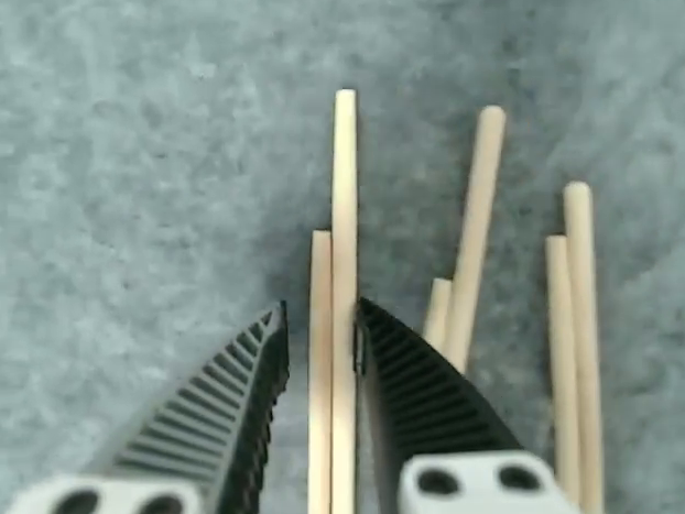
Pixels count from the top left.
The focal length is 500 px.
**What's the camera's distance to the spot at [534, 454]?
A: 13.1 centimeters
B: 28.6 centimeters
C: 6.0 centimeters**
A

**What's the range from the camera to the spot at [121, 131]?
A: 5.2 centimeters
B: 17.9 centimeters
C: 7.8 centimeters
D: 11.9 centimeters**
D

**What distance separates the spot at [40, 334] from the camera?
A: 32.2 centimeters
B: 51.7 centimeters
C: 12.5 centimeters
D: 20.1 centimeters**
C

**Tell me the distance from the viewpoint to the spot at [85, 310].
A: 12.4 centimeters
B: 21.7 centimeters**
A

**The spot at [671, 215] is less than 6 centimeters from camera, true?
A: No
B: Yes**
A

